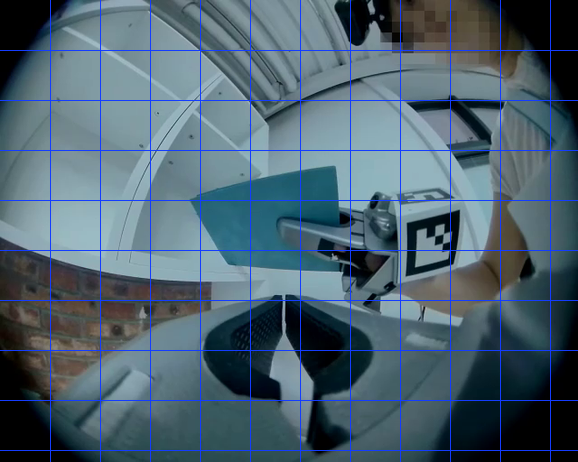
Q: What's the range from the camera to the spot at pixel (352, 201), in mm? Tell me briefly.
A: 607 mm from the camera.
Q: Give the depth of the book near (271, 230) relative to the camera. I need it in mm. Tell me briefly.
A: The camera is 182 mm from the book near (271, 230).
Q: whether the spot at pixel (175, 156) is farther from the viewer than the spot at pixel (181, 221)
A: No
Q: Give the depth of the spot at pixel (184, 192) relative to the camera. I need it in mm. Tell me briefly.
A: Looks like 394 mm.
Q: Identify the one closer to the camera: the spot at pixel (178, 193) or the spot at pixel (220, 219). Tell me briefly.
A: It's the spot at pixel (220, 219).
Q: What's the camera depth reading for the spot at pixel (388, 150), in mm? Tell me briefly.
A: Estimated at 571 mm.
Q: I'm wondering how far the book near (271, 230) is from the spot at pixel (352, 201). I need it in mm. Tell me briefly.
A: Around 554 mm, point to point.
